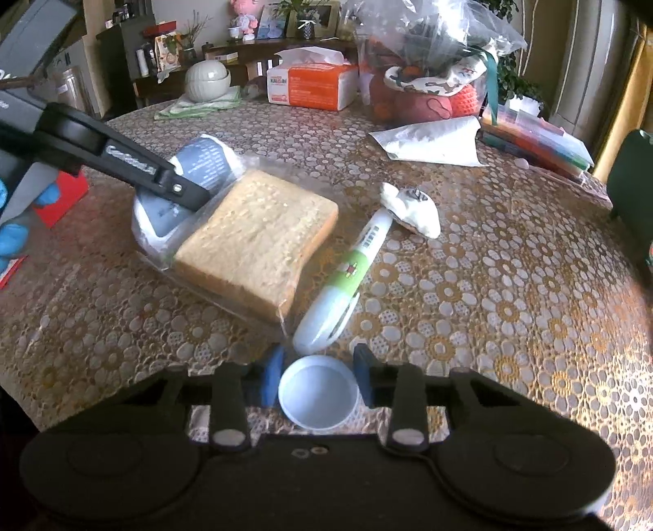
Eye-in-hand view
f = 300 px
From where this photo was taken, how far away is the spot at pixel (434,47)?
Approximately 0.292 m.
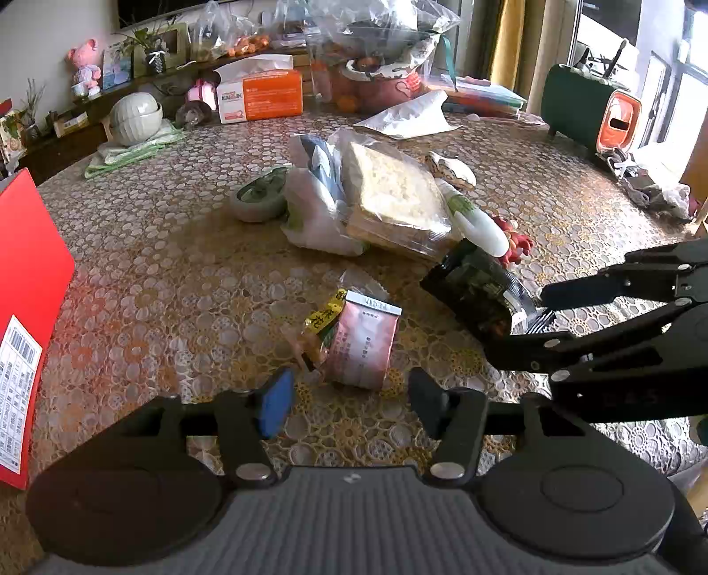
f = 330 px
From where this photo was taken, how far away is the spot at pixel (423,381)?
Approximately 0.119 m.
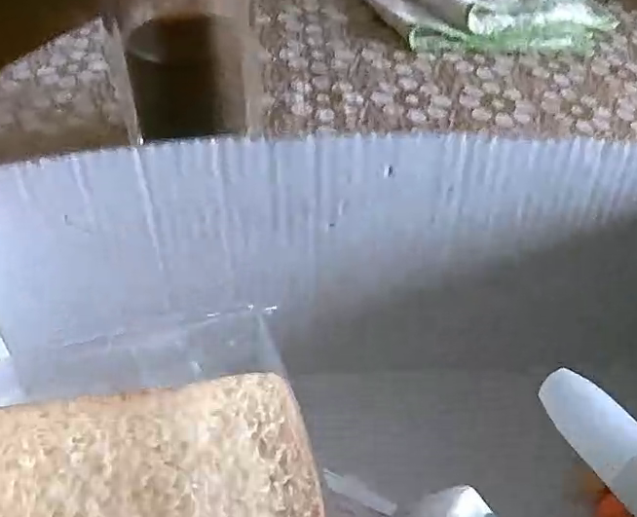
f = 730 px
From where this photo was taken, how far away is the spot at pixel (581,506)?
Approximately 0.240 m.
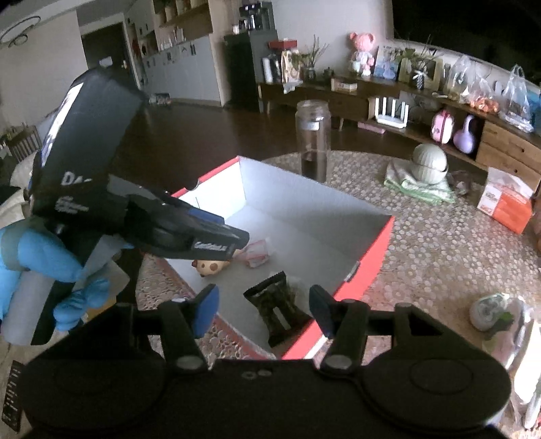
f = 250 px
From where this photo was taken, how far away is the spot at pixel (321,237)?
Approximately 0.391 m.
